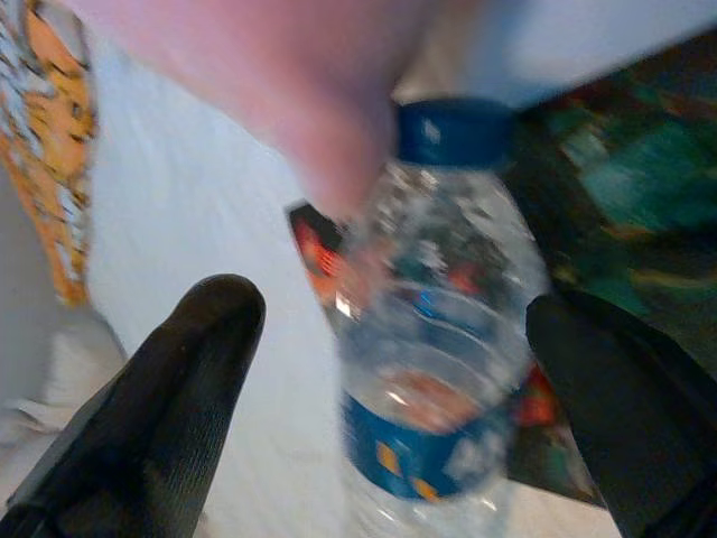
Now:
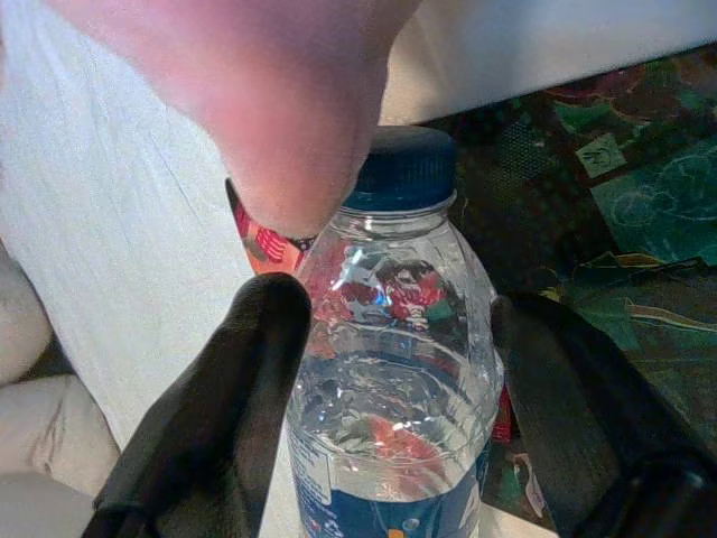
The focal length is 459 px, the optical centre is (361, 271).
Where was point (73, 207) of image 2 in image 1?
[154, 259]
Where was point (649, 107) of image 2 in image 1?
[615, 105]
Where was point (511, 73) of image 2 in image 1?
[508, 94]
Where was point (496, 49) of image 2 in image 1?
[494, 77]
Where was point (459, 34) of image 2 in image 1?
[464, 69]
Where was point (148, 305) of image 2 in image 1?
hidden
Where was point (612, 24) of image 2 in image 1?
[579, 47]
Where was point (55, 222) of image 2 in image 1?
[137, 275]
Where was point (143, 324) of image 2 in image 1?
hidden
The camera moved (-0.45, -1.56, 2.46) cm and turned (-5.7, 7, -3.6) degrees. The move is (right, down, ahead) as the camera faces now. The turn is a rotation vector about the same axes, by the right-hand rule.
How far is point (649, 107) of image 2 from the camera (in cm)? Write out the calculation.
Same point in image 1: (615, 105)
Lens distortion: small
Corrected for the turn = (615, 105) rotated by (5.7, -7, 3.6) degrees = (565, 78)
Disparity in x = 565 − 649 = -84 px
Pixels from centre = 565 − 361 = 204 px
Depth = (focal length × move right − pixels from centre × move ahead) ÷ disparity = (459 × (-0.45) − 204 × 2.46) ÷ (-84) = (-206.55 − 501.84) ÷ (-84) = -708.39 ÷ (-84) = 8.4 cm
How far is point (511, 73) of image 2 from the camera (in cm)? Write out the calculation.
Same point in image 1: (508, 94)
Lens distortion: small
Corrected for the turn = (508, 94) rotated by (5.7, -7, 3.6) degrees = (465, 54)
Disparity in x = 465 − 511 = -46 px
Pixels from centre = 465 − 361 = 104 px
Depth = (focal length × move right − pixels from centre × move ahead) ÷ disparity = (459 × (-0.45) − 104 × 2.46) ÷ (-46) = (-206.55 − 255.84) ÷ (-46) = -462.39 ÷ (-46) = 10.1 cm
